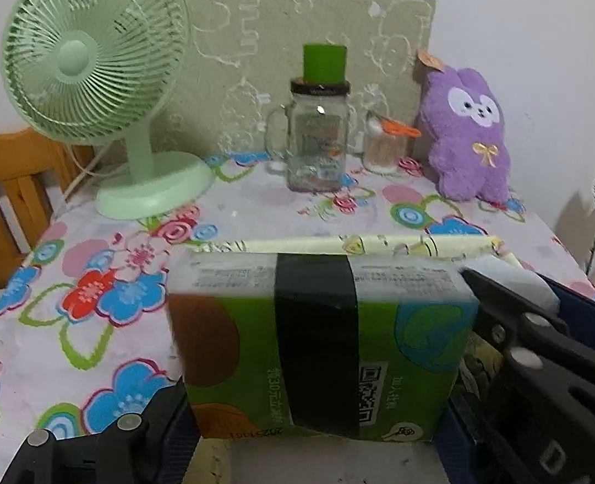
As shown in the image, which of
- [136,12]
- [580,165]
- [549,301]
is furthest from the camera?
[580,165]

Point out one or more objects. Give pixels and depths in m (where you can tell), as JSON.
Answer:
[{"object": "green tissue pack", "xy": [322, 350], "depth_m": 0.070}, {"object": "yellow cartoon-print fabric box", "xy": [366, 246]}]

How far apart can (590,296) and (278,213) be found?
15.53 inches

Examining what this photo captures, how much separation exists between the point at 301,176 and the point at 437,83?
25.4 cm

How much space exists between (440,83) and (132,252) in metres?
0.467

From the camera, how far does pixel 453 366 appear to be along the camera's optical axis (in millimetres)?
72

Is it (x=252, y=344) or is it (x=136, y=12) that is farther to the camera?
(x=136, y=12)

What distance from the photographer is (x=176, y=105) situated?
0.484 metres

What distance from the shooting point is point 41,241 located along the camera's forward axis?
35.2 centimetres

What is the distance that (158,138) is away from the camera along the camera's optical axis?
20.19 inches

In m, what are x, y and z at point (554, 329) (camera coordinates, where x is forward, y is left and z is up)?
(0.066, -0.066, -0.021)

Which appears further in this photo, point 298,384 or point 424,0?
point 424,0

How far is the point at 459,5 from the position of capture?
395 millimetres

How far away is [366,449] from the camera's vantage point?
17.4cm

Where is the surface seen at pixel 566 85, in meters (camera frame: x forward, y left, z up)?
(0.456, -0.517, 0.322)

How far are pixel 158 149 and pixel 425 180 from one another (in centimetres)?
43.2

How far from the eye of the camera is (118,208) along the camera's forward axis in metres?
0.385

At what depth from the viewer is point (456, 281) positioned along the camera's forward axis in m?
0.072
